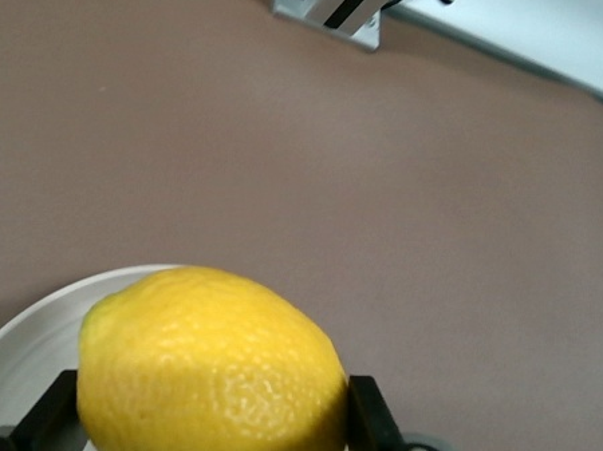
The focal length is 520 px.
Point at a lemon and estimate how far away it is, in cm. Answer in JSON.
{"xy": [212, 388], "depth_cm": 11.4}
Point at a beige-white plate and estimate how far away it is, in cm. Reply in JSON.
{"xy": [12, 368], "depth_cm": 21.0}
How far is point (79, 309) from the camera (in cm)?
22.5
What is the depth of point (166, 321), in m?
0.12
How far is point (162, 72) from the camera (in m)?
0.29
